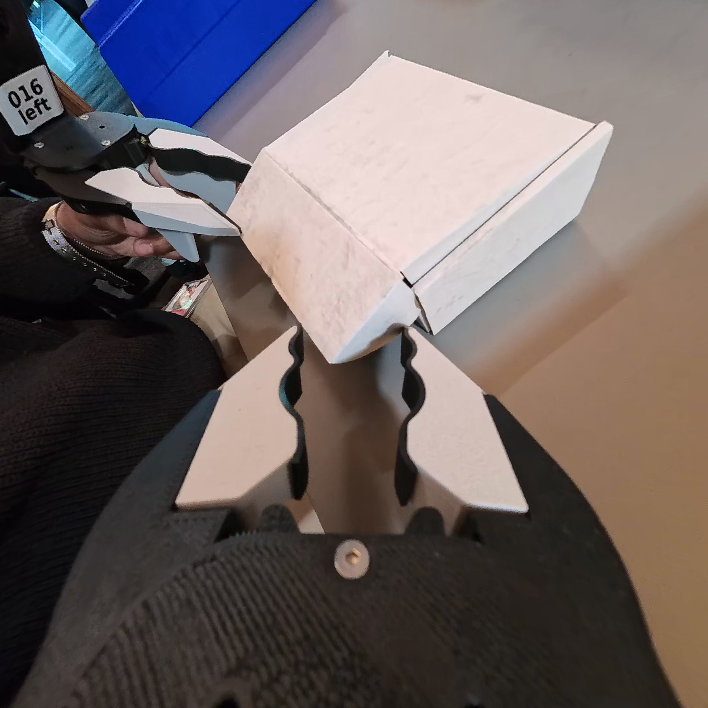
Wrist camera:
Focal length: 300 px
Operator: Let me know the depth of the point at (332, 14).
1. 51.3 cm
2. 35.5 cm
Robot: 2
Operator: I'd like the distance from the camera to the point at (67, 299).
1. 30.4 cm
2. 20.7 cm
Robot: 1
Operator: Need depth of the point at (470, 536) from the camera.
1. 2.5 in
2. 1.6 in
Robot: 1
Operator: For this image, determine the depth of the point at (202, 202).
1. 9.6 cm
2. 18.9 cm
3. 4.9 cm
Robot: 2
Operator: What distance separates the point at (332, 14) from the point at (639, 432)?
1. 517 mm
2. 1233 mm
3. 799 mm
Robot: 1
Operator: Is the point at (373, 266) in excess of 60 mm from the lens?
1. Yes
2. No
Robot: 1
